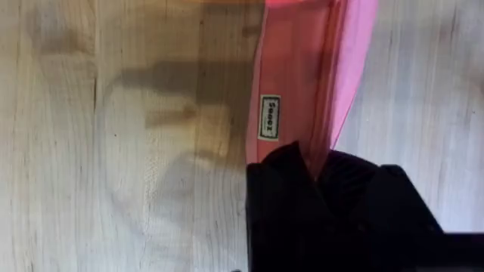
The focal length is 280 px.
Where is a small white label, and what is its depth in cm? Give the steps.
Position in the image: (269, 100)
Opposite edges: (268, 140), (270, 95)
Apparent size = √((270 − 268)² + (140 − 95)²) = 45 px
Real size ≈ 3.4 cm
Depth = focal length × real size / apparent size = 280 × 3.4 / 45 = 21.2 cm
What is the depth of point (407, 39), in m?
0.272
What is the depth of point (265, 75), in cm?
21.0
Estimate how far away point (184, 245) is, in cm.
26.7
